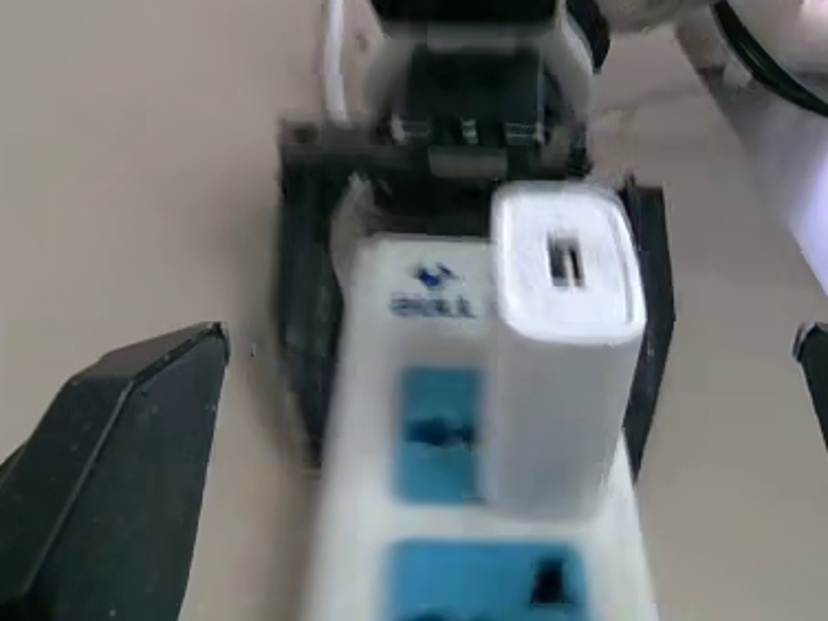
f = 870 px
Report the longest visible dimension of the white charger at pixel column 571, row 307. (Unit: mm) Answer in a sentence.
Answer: Based on the photo, the length of the white charger at pixel column 571, row 307 is estimated at 60 mm.
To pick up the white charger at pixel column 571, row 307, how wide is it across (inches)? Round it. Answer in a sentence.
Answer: A grasp on the white charger at pixel column 571, row 307 requires a jaw opening of about 1 in.
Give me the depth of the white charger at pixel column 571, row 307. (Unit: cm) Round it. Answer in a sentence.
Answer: The range from the camera to the white charger at pixel column 571, row 307 is 13 cm.
